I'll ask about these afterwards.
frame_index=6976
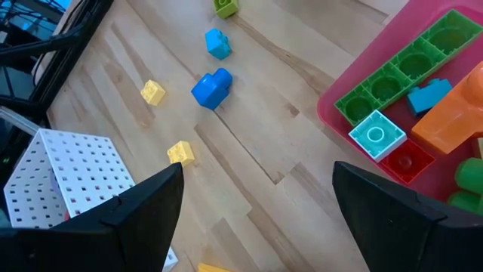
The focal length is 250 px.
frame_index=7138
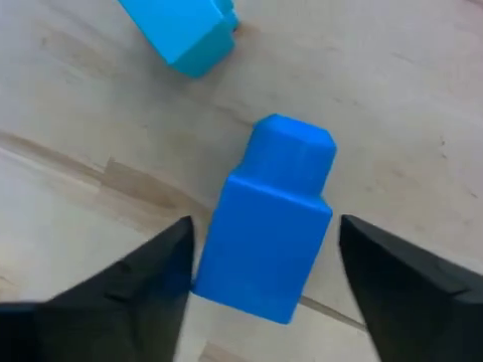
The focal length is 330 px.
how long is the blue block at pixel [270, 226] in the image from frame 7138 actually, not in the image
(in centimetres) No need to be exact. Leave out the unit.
6
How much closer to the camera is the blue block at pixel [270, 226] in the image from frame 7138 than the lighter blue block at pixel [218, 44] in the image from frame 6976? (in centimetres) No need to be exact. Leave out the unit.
26
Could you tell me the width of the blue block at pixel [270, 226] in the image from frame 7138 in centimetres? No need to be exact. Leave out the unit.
3
